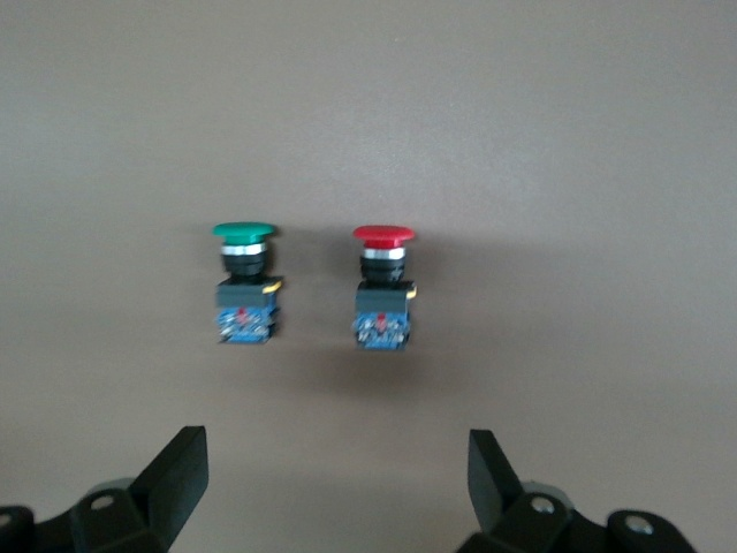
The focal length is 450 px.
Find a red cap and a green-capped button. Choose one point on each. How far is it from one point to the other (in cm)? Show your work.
Red cap: at (380, 236), depth ≈ 27.2 cm
Green-capped button: at (247, 233), depth ≈ 28.0 cm
Difference across the image ≈ 8.4 cm
Depth difference = 28.0 - 27.2 = 0.8 cm
Straight-line distance = sqrt(difference across the image^2 + depth difference^2) = sqrt(8.4^2 + 0.8^2) = 8.4 cm
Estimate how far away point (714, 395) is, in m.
0.302
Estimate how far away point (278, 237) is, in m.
0.310
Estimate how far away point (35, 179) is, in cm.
31.8
